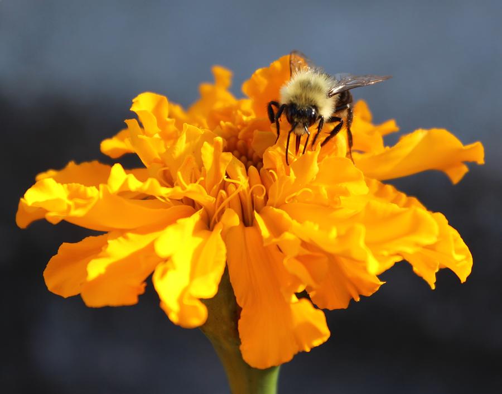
[request] How far into the scene is the bumblebee, counting from the camera? Give it in m. Round it.
[reply] 0.09 metres
